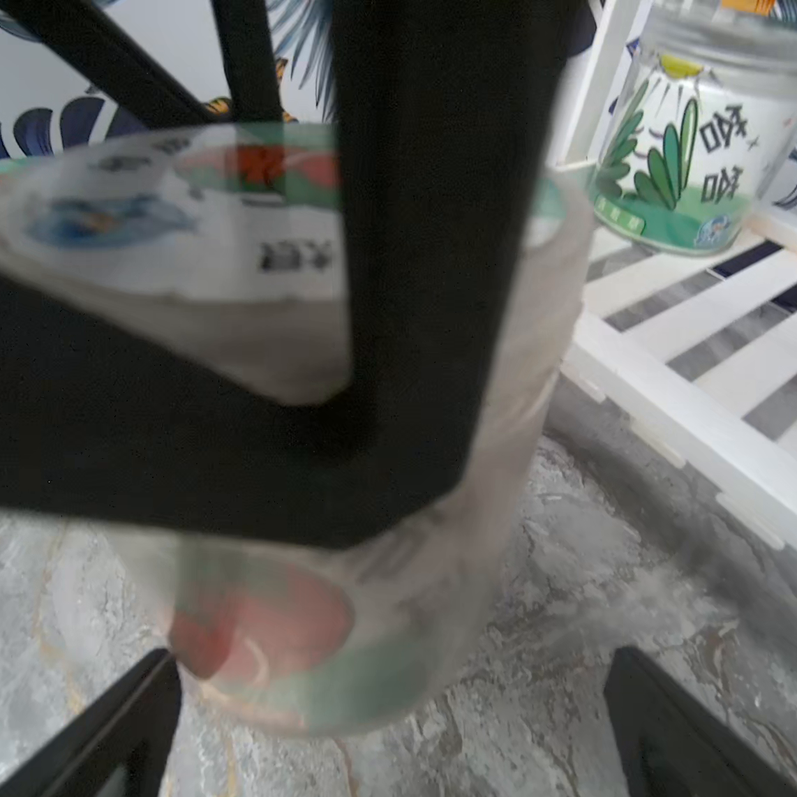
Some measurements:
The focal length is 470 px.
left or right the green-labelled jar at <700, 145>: right
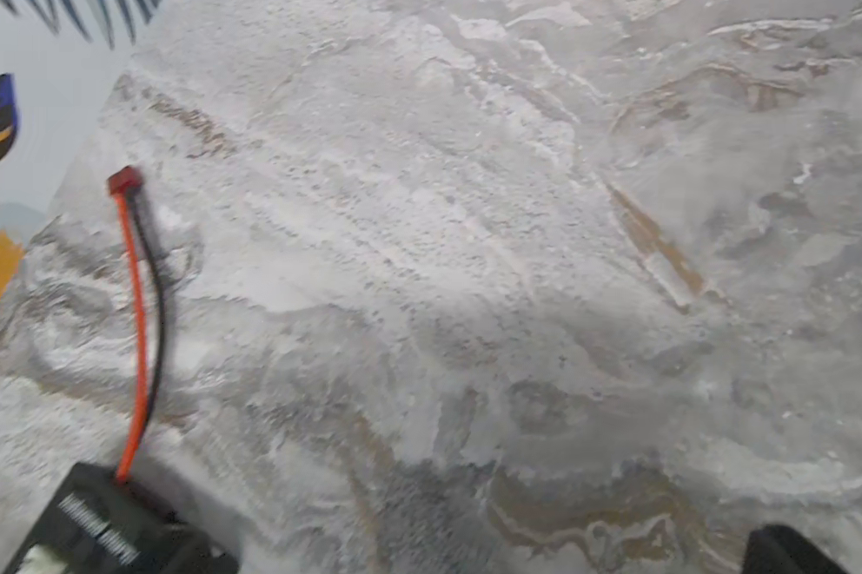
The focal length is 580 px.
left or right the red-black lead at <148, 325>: left
